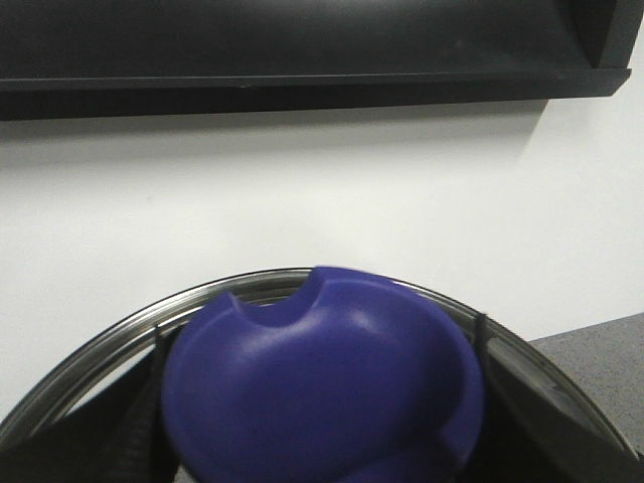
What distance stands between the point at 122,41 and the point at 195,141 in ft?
0.319

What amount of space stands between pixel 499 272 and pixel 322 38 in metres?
0.329

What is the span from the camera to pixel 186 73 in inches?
11.90

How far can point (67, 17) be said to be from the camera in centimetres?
28.0

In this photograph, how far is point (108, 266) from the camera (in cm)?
38.3

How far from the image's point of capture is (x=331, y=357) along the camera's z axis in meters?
0.092

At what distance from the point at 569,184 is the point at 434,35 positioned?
0.820ft

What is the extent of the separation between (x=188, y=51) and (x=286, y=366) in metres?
0.261

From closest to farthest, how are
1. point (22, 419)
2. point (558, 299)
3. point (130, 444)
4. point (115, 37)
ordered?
point (130, 444) < point (22, 419) < point (115, 37) < point (558, 299)

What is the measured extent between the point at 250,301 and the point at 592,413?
0.128m

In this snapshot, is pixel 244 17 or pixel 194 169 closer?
pixel 244 17

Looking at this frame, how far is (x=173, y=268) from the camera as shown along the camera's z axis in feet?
1.325

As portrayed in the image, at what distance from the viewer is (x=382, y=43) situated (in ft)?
1.168

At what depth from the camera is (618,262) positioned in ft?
1.946

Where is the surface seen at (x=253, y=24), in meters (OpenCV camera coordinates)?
(-0.045, -0.126, 0.320)

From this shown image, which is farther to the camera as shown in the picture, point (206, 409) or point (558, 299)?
point (558, 299)

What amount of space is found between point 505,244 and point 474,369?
0.468m

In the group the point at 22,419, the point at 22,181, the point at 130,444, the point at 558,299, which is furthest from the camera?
the point at 558,299

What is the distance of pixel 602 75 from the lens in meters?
0.410

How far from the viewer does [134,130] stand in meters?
0.355

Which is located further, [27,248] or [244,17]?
[27,248]

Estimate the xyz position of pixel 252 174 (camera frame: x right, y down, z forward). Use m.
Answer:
(-0.057, -0.036, 0.399)

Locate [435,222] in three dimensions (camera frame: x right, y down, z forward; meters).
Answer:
(0.110, 0.004, 0.483)
